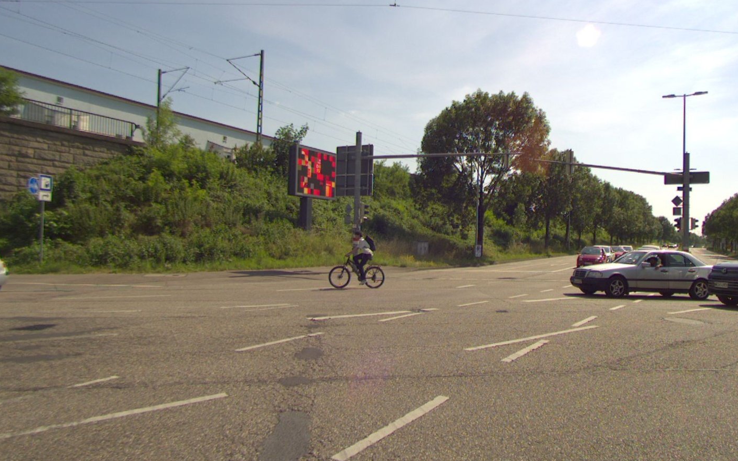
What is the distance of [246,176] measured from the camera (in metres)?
33.3

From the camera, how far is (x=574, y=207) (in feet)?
229

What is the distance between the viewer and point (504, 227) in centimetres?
6753

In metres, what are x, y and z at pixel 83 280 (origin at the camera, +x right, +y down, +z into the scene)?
(-9.57, 1.62, 18.51)

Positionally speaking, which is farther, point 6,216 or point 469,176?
point 469,176

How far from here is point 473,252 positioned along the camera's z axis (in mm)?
38383

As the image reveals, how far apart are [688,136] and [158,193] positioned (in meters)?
29.0

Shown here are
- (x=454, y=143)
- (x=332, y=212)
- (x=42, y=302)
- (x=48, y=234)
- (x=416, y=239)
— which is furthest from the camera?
(x=454, y=143)

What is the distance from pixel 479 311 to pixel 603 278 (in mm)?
6148

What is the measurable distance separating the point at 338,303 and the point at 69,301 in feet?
20.3

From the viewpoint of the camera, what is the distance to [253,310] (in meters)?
10.4

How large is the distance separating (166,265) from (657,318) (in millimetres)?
18689

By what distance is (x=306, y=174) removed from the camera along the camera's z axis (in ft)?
100.0

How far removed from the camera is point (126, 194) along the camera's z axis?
25.0 m

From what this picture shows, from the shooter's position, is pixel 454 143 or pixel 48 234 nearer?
pixel 48 234

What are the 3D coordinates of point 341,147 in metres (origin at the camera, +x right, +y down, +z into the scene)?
(-1.31, -3.95, 25.86)

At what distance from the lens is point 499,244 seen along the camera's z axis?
53116 mm

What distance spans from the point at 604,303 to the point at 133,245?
61.0ft

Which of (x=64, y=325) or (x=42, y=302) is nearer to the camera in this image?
(x=64, y=325)

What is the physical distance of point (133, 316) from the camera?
31.5 feet

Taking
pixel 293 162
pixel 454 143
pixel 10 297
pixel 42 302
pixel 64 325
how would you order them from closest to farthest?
1. pixel 64 325
2. pixel 42 302
3. pixel 10 297
4. pixel 293 162
5. pixel 454 143

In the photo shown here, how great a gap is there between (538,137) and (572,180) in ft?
68.6

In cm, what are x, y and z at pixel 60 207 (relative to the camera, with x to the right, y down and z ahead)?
(-1338, -98, 2400)
